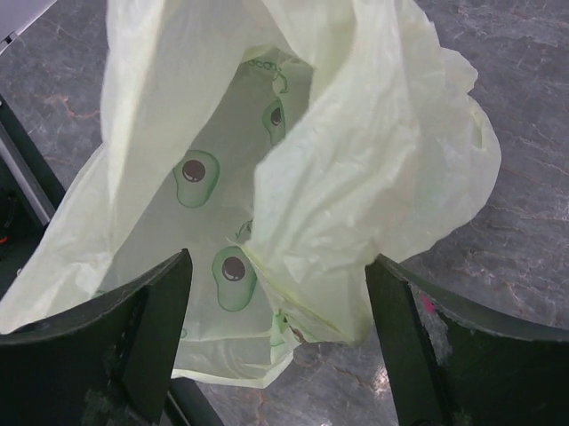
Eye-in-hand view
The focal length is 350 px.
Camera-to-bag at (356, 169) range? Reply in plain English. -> Relative to the camera, the bag at (356, 169) sits at a depth of 104 millimeters.
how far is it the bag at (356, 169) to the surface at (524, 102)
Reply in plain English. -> A string stretched from the bag at (356, 169) to the surface at (524, 102) would measure 301 millimeters.
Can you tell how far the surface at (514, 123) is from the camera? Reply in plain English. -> The estimated depth of the surface at (514, 123) from the camera is 310 millimeters.
